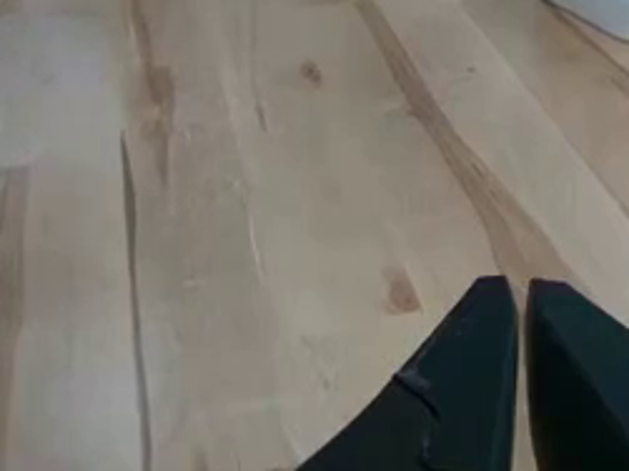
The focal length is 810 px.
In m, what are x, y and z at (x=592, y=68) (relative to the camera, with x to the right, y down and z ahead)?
(0.132, -0.079, 0.369)

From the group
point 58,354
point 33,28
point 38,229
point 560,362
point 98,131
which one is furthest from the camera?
point 33,28

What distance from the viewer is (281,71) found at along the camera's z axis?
1.226ft

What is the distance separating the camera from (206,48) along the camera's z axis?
15.42 inches

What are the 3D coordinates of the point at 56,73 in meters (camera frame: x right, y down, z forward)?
(-0.111, -0.072, 0.377)

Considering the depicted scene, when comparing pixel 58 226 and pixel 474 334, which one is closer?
pixel 474 334

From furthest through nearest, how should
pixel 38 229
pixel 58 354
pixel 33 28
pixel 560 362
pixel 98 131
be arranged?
1. pixel 33 28
2. pixel 98 131
3. pixel 38 229
4. pixel 58 354
5. pixel 560 362

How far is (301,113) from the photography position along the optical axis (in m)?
0.35

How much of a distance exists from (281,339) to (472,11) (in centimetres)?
24.0

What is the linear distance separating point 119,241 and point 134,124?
73 mm

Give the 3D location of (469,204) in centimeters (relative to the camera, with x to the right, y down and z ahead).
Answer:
(5.7, -1.2, 29.6)

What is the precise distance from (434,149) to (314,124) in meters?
0.05

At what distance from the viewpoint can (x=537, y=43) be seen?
390 millimetres

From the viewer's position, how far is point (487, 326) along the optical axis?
87 millimetres

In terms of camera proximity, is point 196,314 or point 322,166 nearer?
point 196,314

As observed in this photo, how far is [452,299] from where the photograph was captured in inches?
10.27

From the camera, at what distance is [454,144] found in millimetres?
326

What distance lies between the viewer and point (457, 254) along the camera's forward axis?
0.906ft

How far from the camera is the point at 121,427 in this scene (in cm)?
23.3

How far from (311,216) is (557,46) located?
17.4cm

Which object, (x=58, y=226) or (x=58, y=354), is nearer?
(x=58, y=354)

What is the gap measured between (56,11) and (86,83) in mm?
76

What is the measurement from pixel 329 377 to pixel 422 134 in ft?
0.43
